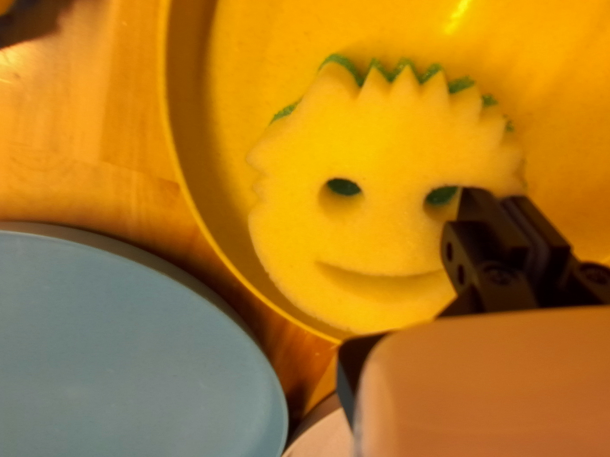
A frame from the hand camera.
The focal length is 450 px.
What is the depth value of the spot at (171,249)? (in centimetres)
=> 21.8
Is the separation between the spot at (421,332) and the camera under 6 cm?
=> No
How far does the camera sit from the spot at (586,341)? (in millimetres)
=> 73
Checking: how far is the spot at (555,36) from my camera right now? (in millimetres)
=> 168
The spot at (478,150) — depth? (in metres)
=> 0.142
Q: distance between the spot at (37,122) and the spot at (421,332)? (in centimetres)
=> 17.8
